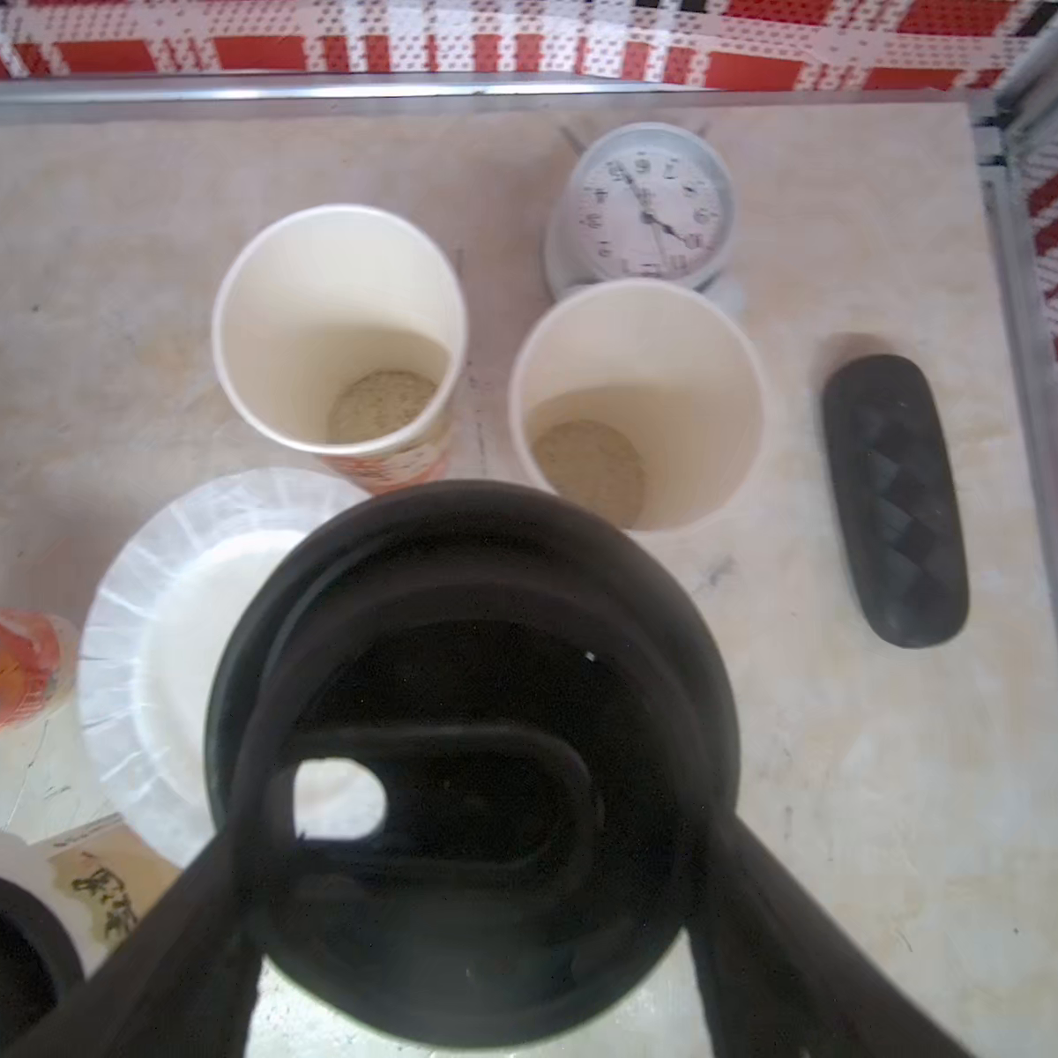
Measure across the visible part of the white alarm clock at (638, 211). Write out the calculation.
Real size ≈ 10.6 cm
Edge pixels: (555, 206), (733, 218)
Apparent size = √((733 − 555)² + (218 − 206)²) = 178 px
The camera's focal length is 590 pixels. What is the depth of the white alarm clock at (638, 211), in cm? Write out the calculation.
Depth = focal length × real size / apparent size = 590 × 10.6 / 178 = 35.1 cm
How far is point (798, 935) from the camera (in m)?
0.07
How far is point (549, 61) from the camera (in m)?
0.44
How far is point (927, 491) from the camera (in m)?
0.34
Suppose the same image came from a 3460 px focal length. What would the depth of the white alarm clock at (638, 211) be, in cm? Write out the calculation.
Depth = focal length × real size / apparent size = 3460 × 10.6 / 178 = 206.0 cm
